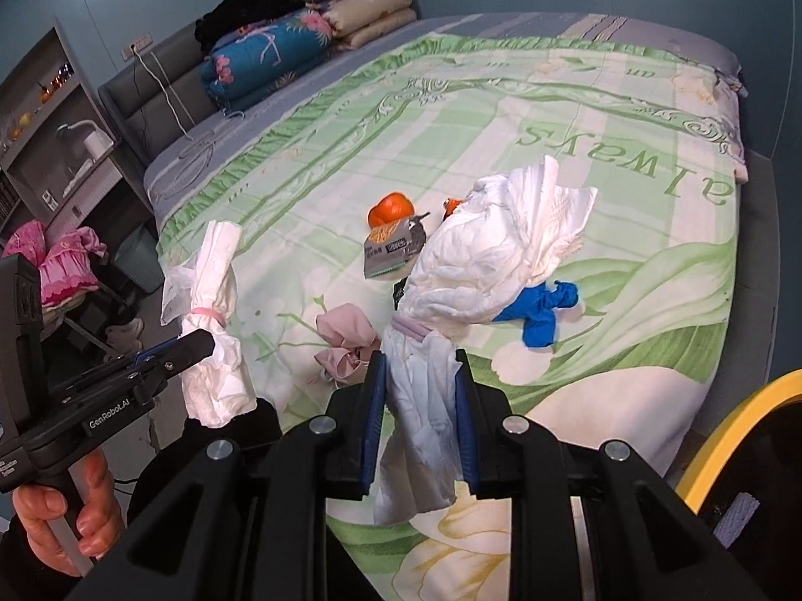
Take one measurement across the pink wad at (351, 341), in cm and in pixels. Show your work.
Real span ≈ 5.9 cm
Endpoints: (318, 362), (373, 328)
Span in the image = √((373 − 318)² + (362 − 328)²) = 65 px
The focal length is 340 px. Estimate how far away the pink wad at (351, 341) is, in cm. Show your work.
Depth = focal length × real span / span in the image = 340 × 5.9 / 65 = 30.9 cm
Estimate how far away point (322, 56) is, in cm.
141.4
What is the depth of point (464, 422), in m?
0.08
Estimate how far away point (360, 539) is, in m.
0.21
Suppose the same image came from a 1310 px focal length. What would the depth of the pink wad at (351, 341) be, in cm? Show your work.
Depth = focal length × real span / span in the image = 1310 × 5.9 / 65 = 118.9 cm
